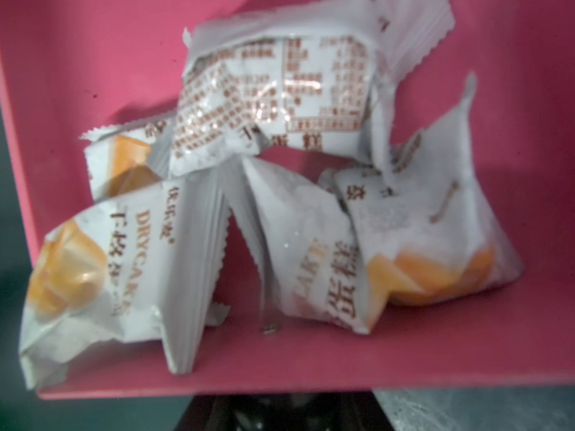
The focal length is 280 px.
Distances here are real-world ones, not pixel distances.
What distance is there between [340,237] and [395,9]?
0.213 feet

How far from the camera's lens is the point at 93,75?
0.388 feet

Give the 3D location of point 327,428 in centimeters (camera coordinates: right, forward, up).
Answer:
(1.0, 7.4, -5.2)

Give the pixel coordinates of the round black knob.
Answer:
(279, 428)

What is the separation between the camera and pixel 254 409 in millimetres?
71

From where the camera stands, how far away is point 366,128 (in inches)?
2.88

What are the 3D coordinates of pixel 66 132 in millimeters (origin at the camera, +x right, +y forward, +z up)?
(-97, 114, 34)

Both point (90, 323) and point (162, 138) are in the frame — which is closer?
point (90, 323)

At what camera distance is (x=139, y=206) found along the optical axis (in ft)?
0.278

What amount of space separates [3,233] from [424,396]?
41.6 cm

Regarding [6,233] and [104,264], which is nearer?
[104,264]

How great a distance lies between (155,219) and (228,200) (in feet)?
0.077

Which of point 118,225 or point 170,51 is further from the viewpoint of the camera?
point 170,51

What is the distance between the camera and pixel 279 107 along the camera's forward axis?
7.6cm

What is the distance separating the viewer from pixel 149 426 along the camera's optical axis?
0.204m

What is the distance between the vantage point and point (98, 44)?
0.386ft

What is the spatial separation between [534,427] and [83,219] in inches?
7.81

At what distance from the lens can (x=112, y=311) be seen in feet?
0.244

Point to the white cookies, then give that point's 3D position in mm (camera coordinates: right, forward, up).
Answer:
[271, 95], at (-5, 76, 31)
